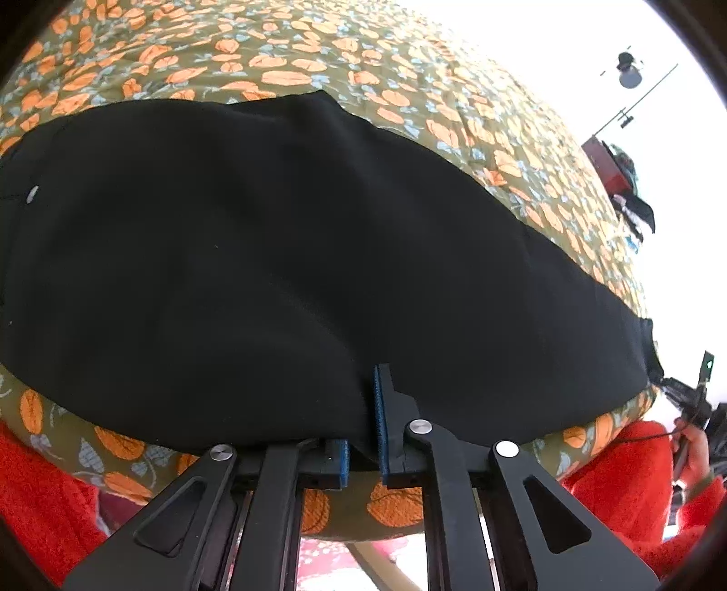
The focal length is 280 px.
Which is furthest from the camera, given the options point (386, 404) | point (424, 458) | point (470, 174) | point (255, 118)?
point (470, 174)

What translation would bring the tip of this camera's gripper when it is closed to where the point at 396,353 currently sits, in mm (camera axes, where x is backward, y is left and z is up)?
(-3, -18, 9)

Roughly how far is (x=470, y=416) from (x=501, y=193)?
9.55 inches

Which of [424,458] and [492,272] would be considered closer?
[424,458]

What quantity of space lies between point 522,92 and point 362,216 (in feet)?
3.304

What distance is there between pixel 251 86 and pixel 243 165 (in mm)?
152

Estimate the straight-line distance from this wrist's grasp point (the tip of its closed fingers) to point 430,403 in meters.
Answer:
0.040

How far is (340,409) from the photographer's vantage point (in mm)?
87

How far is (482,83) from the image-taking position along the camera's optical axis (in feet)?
1.470

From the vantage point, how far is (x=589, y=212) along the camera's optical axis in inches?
15.98

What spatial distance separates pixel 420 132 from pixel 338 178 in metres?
0.168

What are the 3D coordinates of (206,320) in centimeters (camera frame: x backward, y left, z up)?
(-10.6, 6.5, -0.9)

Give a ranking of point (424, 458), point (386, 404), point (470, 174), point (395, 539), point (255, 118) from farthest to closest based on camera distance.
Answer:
1. point (470, 174)
2. point (255, 118)
3. point (395, 539)
4. point (386, 404)
5. point (424, 458)

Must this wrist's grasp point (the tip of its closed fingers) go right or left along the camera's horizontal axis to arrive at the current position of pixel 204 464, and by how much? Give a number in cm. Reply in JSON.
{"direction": "left", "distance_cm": 4.2}

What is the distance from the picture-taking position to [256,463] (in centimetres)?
6.5

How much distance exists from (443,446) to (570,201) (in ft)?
1.658

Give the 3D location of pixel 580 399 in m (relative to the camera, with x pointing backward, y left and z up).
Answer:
(-0.171, -0.186, -0.084)

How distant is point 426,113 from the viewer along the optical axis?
11.00 inches

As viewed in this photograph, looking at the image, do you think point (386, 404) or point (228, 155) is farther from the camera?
point (228, 155)

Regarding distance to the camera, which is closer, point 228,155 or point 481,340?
point 228,155

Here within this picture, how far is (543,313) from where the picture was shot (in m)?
0.185

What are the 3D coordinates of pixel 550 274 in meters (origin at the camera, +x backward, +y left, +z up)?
(-0.202, -0.165, 0.022)

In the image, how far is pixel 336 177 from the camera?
147 millimetres

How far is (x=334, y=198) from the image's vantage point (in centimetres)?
14.4

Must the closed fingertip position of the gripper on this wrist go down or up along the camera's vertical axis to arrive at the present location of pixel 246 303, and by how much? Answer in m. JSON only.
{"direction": "up", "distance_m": 0.033}

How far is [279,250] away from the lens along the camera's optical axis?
5.16 inches

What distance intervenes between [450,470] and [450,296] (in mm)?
112
